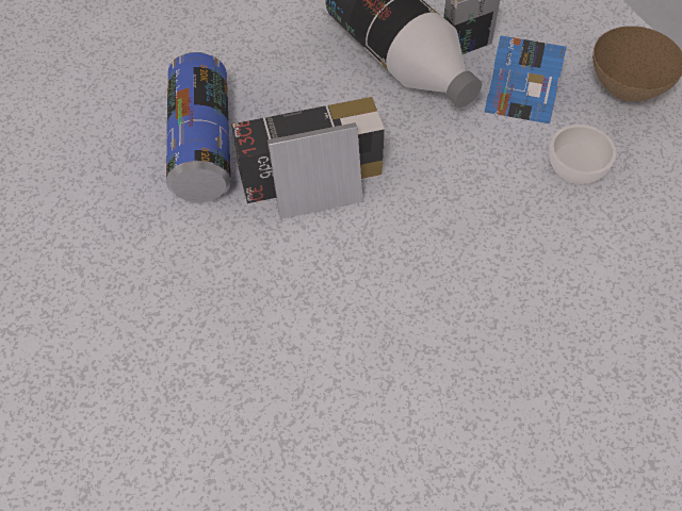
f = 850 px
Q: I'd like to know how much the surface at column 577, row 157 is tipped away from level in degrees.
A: 0°
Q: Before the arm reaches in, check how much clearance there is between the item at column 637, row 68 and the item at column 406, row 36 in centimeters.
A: 11 centimeters
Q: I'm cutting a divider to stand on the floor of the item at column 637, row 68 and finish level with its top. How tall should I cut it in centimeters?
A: 4 centimeters
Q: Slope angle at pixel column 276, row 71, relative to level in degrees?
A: 0°
